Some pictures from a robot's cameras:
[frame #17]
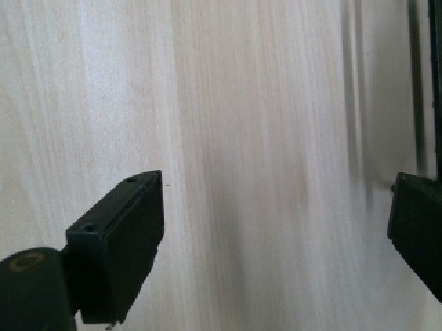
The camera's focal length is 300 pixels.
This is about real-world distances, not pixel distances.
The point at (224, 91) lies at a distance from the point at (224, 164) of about 3.5 centimetres.
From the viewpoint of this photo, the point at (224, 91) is 14.2 centimetres away.
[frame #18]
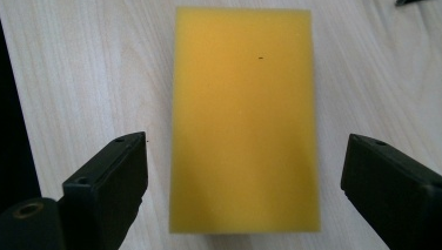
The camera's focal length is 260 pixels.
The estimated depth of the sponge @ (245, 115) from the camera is 12.2 centimetres.
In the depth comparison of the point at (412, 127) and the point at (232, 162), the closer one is the point at (232, 162).
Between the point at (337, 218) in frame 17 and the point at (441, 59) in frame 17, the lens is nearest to the point at (441, 59) in frame 17.
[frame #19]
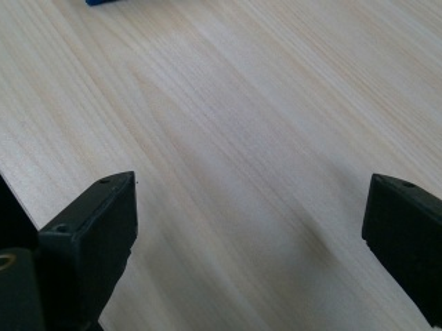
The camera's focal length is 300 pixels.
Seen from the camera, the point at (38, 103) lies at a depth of 12.9 centimetres.
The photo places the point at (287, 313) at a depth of 11.0 centimetres.
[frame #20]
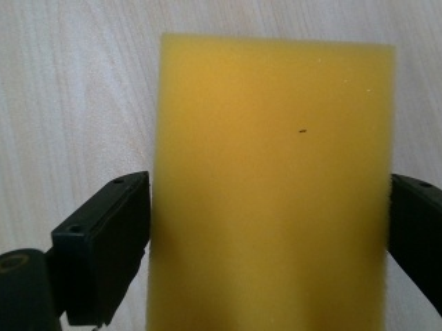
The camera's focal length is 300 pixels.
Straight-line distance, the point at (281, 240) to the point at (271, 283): 1.1 centimetres.
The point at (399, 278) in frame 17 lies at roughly 14.5 centimetres from the camera.
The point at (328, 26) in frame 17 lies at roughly 14.2 centimetres from the camera.
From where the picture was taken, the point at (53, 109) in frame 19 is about 12.9 centimetres away.
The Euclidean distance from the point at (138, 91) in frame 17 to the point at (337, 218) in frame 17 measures 11.3 centimetres.
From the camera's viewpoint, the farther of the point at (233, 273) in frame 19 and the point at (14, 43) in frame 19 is the point at (14, 43) in frame 19.
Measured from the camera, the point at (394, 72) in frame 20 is 11.9 centimetres away.
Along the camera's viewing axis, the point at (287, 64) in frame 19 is 14.5 centimetres out.
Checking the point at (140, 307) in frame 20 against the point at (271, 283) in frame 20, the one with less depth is the point at (271, 283) in frame 20.
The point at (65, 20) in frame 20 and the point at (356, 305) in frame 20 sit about 14.4 centimetres from each other.
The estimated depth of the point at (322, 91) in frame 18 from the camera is 16.1 centimetres.
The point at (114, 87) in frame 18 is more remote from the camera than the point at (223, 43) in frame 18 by 3.1 centimetres.
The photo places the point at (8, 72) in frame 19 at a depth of 13.3 centimetres.
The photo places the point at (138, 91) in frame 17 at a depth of 14.3 centimetres.
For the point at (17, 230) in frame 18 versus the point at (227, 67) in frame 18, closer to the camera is the point at (17, 230) in frame 18.
